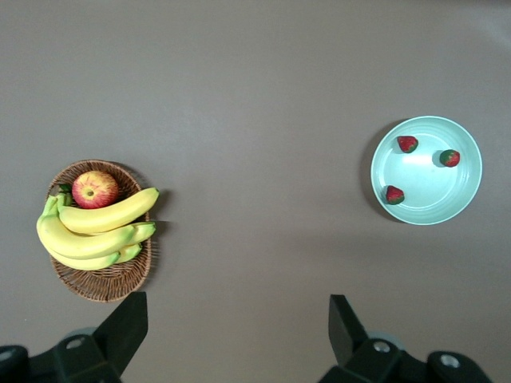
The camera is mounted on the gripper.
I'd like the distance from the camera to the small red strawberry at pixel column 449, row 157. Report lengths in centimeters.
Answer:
54.5
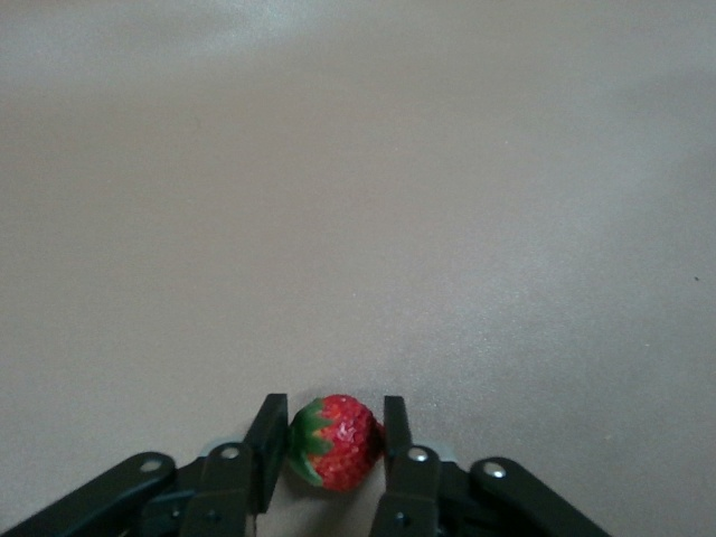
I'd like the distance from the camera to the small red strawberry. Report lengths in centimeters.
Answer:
14.4
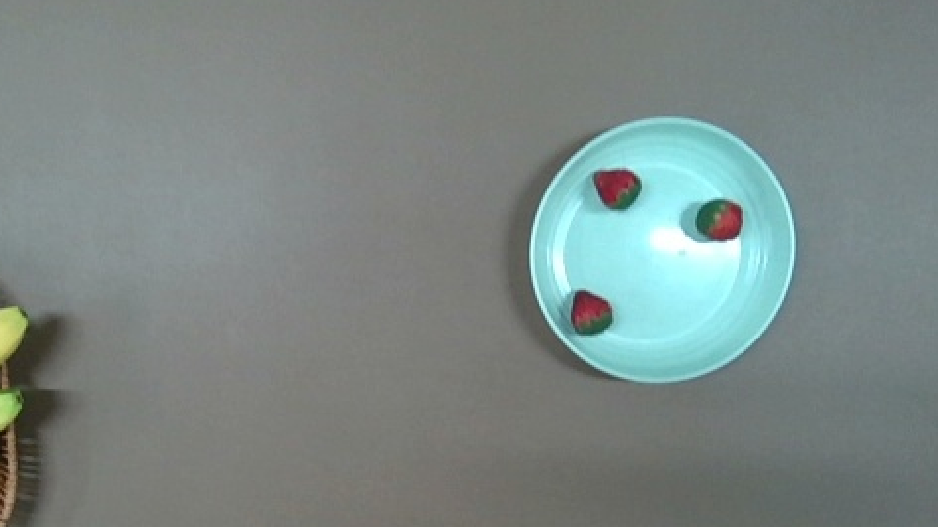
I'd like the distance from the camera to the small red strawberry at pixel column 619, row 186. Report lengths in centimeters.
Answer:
56.5
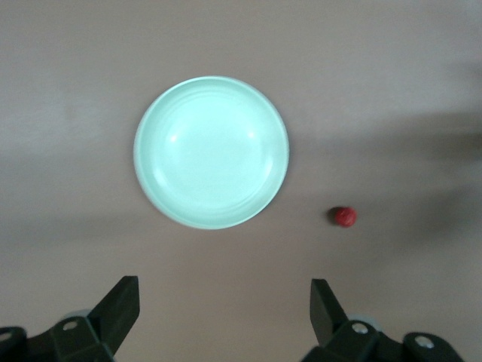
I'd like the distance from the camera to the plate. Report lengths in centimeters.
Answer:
40.1
